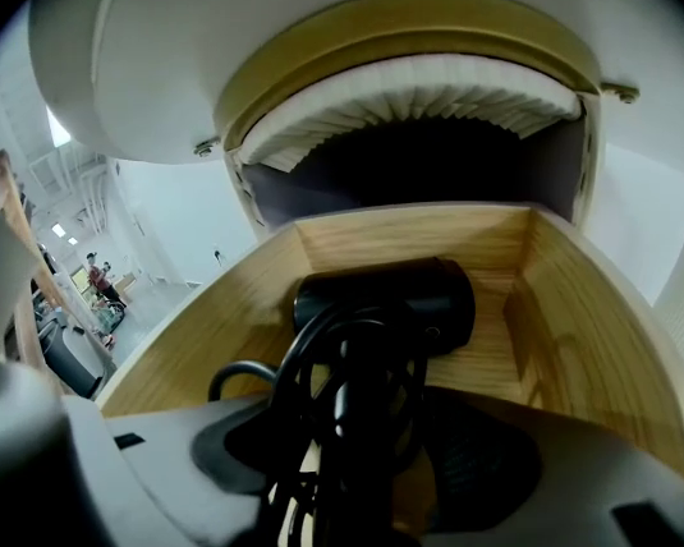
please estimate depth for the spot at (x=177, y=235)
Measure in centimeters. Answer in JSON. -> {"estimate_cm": 135.4}
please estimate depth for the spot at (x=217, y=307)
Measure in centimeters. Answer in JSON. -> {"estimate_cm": 11.1}
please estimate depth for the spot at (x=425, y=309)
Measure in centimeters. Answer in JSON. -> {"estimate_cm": 11.5}
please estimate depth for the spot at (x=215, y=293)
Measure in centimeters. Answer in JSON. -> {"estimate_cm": 11.0}
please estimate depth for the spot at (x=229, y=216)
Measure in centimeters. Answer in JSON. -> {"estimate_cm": 96.3}
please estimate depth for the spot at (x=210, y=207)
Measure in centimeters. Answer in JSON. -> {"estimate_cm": 98.7}
